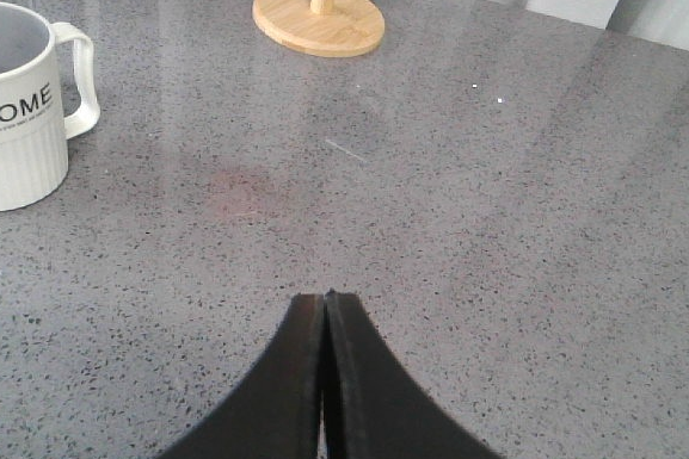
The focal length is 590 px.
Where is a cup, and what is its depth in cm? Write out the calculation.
Location: (10, 130)
Opposite edges: (22, 7), (22, 205)
Apparent size = 205 - 7 = 198 px
True size: about 11.4 cm
Distance from the camera = focal length * true size / apparent size = 590 * 11.4 / 198 = 34.0 cm
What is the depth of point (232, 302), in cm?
33.7
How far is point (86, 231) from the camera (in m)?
0.353
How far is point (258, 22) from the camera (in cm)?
55.3
